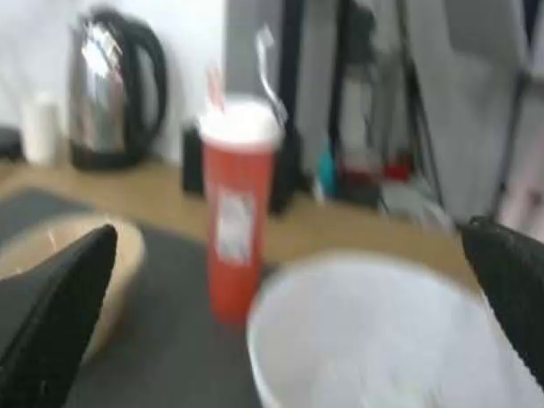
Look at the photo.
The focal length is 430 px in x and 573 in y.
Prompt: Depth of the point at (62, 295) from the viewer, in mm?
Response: About 93 millimetres from the camera.

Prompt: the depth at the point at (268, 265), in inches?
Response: Somewhere near 25.1 inches.

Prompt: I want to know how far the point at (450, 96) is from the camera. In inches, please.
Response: About 108.6 inches.

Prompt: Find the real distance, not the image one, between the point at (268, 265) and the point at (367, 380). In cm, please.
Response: It comes to 22.7 centimetres.

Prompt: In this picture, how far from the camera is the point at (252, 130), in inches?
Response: 17.1 inches or so.

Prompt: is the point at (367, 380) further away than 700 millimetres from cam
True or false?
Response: false

